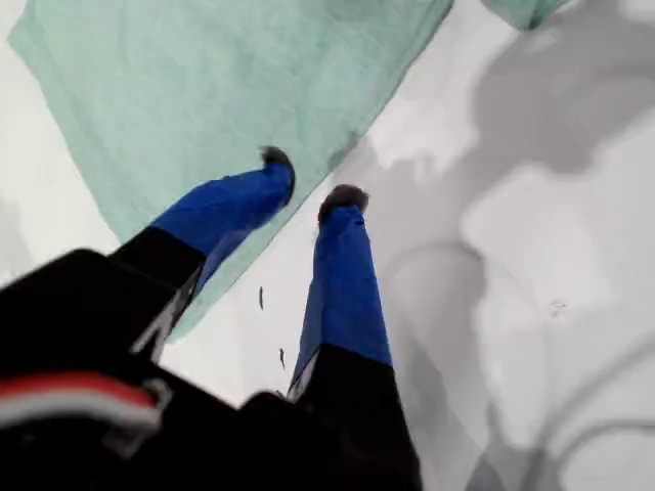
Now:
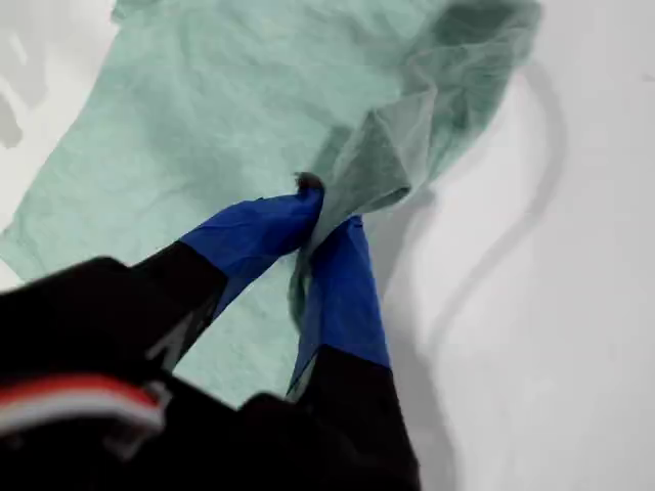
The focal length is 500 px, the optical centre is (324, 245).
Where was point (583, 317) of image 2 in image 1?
out of view
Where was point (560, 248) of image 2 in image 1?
out of view
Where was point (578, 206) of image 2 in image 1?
out of view
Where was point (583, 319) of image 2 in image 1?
out of view
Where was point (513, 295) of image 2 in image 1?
out of view
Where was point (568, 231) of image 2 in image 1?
out of view
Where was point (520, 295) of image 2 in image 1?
out of view
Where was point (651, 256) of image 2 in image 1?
out of view
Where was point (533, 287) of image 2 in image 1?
out of view
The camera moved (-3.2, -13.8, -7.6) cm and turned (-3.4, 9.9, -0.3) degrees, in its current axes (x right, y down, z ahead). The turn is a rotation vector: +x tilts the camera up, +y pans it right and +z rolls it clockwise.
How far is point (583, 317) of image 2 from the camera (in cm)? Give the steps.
Same point in image 1: out of view, so can't triangulate
Depth by eye ≈ 23.8 cm
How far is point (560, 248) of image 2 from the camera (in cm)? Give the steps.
Same point in image 1: out of view, so can't triangulate
Depth by eye ≈ 23.7 cm
